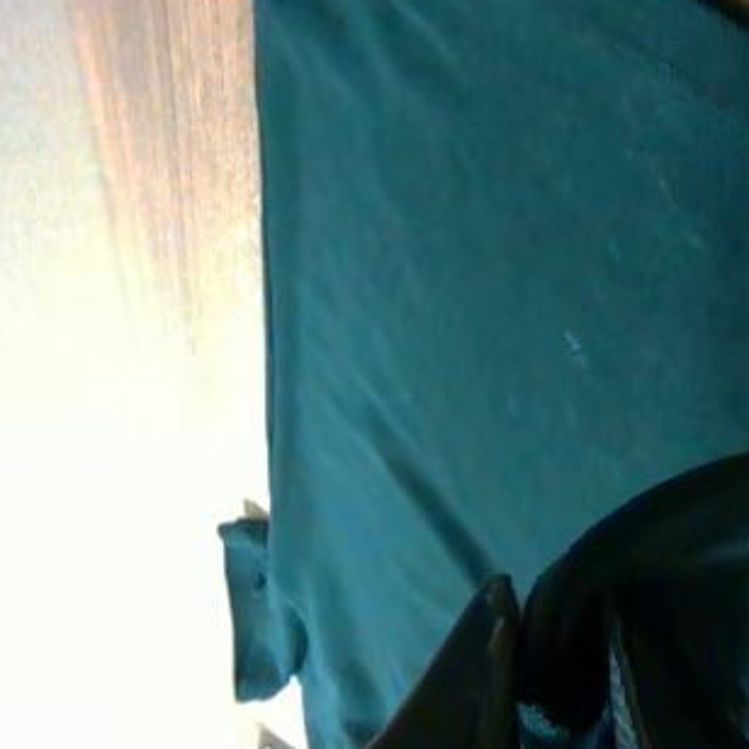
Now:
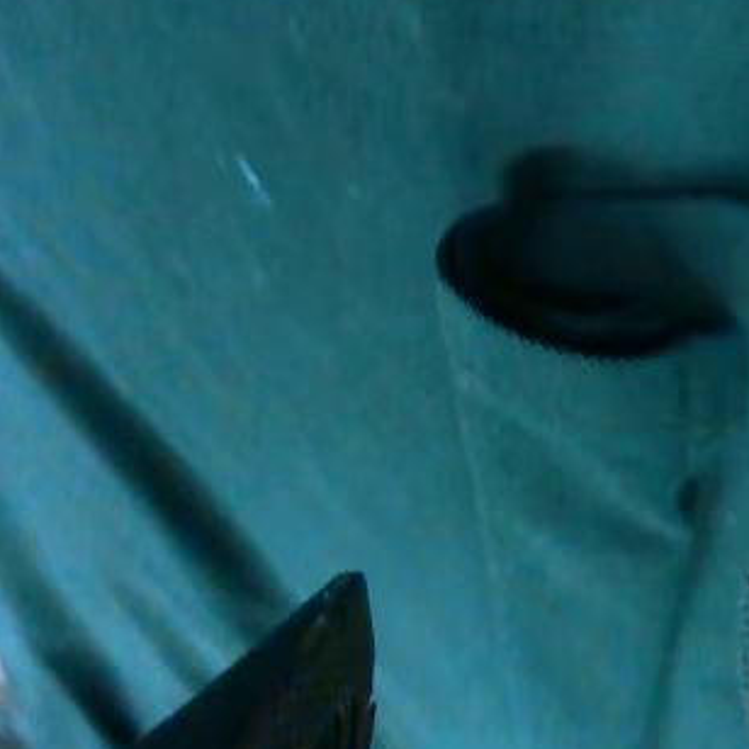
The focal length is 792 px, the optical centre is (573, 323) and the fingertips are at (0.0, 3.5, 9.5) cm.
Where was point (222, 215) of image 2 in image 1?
[550, 372]
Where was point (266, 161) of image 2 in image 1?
[586, 333]
